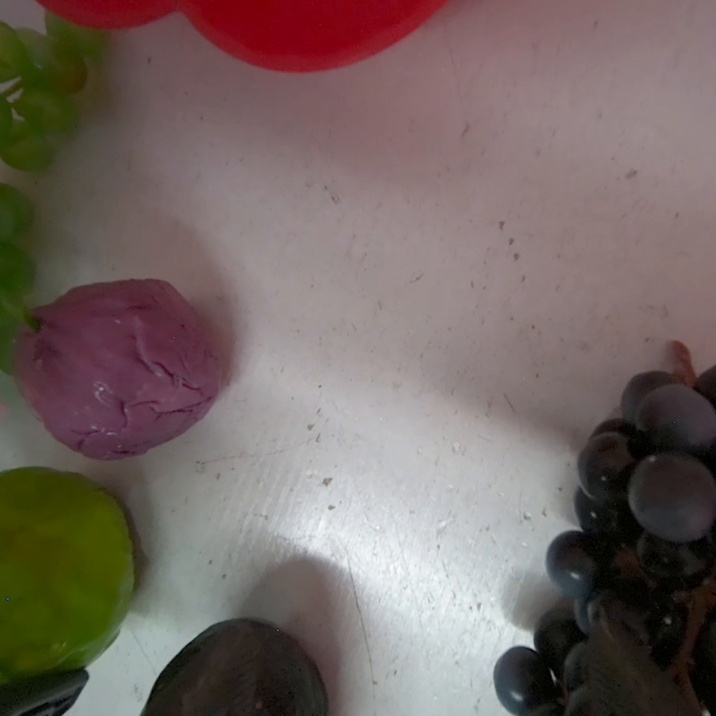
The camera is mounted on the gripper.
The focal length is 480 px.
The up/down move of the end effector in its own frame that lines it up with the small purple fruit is 23 millimetres up.
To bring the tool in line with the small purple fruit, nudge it left.
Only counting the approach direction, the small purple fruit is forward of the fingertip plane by 69 millimetres.
